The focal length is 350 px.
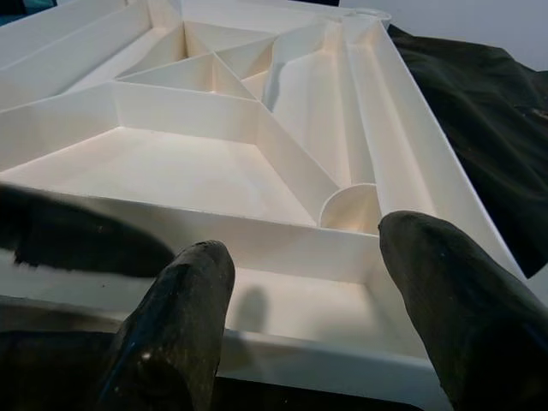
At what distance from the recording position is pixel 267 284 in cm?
15.1

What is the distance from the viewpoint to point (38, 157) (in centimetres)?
18.8

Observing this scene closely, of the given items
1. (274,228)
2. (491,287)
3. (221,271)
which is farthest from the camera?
(274,228)

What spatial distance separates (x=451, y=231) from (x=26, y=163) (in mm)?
202

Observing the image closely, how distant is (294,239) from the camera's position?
5.56 inches

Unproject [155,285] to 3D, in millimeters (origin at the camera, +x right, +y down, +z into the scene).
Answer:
(-26, 18, 74)

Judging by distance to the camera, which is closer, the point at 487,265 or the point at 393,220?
the point at 487,265

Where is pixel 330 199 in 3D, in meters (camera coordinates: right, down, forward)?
(0.025, -0.002, 0.159)

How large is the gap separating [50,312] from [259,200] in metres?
0.102

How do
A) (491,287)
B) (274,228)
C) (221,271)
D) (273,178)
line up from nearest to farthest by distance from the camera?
(491,287) → (221,271) → (274,228) → (273,178)

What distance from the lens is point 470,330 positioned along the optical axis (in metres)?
0.061

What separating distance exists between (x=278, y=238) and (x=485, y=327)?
89 mm

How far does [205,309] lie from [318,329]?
0.253 ft

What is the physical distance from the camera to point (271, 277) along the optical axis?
0.154 metres

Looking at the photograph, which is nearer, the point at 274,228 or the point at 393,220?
the point at 393,220

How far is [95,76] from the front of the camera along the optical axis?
23.7 centimetres

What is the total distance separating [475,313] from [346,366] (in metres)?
0.061

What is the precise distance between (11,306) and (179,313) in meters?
0.083

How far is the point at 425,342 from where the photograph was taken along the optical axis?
76 mm

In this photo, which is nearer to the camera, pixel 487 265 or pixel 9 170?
pixel 487 265

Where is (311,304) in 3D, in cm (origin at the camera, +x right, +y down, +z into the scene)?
(1.5, 4.3, 14.7)

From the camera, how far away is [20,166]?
0.589ft

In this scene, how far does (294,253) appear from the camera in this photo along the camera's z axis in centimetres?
14.6
